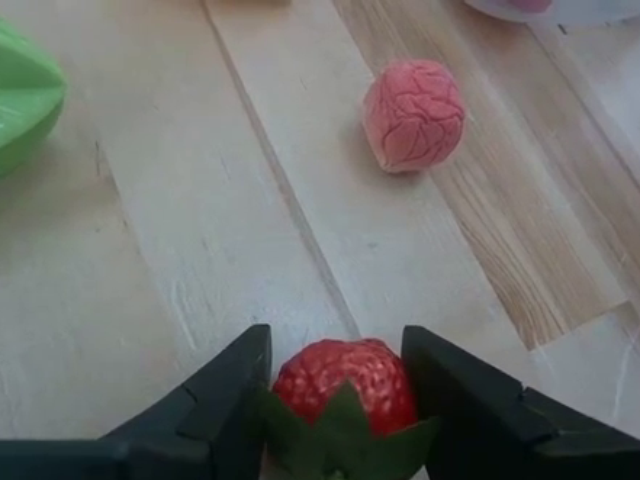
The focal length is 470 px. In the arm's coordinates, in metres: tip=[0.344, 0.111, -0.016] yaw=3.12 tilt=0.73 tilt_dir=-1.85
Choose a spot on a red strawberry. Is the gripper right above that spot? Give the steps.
Red strawberry: at (340, 376)
Spot straight below the gripper: (338, 344)
Error right in the image ≈ -0.007 m
Error up in the image ≈ -0.009 m
Image right, in the arm's axes = (cos(yaw), sin(yaw)) = (cos(3.12), sin(3.12)) = (-1.000, 0.022)
Image up, in the arm's axes = (-sin(yaw), cos(yaw)) = (-0.022, -1.000)
Move = error right × image right + error up × image up = -0.007 × (-1.000, 0.022) + (-0.009) × (-0.022, -1.000) = (0.007, 0.009) m
Goal = tip + move = (0.344, 0.111) + (0.007, 0.009) = (0.351, 0.120) m
Distance to move = √(0.007² + 0.009²) = 0.011 m
Lined up (within 0.02 m)? 0.011 < 0.02, so yes
